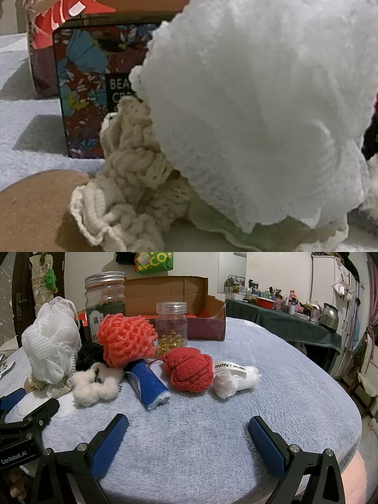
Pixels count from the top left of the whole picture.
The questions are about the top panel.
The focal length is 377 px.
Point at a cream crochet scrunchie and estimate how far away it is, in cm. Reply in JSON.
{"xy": [127, 199], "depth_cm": 12.1}
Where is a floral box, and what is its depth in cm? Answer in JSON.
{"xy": [96, 88], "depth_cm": 16.7}
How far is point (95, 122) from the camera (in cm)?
17.6
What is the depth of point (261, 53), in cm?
7.9
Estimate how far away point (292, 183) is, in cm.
9.2
